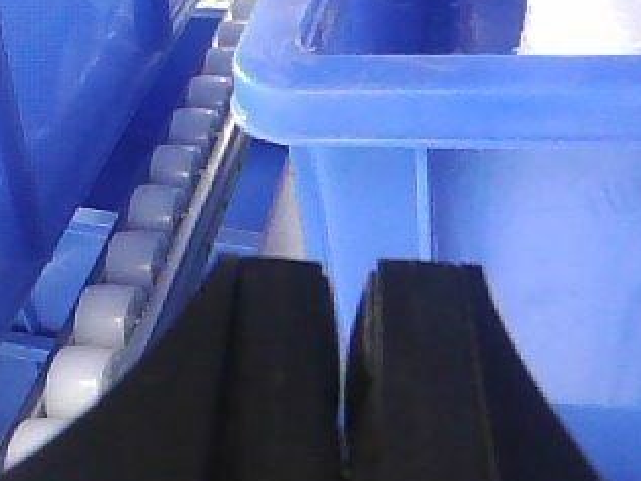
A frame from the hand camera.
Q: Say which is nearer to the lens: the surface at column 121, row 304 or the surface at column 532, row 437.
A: surface at column 532, row 437
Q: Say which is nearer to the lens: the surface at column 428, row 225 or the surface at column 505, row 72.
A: surface at column 505, row 72
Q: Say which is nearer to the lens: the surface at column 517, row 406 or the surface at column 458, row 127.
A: surface at column 517, row 406
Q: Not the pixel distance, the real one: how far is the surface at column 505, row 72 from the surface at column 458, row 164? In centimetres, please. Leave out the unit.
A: 3.0
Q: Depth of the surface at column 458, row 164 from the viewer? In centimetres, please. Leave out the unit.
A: 23.5
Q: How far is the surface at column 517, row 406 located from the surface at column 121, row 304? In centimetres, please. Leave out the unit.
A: 34.8
